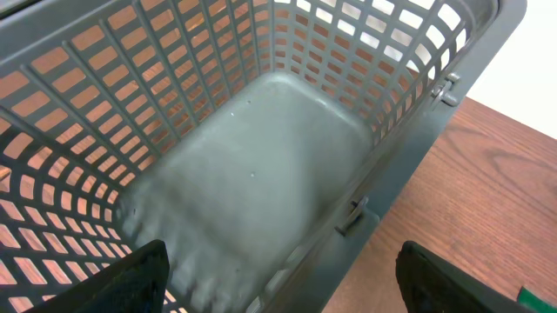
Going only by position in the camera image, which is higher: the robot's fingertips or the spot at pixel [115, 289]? the robot's fingertips
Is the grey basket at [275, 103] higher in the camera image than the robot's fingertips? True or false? true
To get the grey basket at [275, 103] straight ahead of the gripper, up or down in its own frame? down
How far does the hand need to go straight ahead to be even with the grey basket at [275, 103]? ~40.5 centimetres
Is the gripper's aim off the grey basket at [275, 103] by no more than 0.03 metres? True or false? false
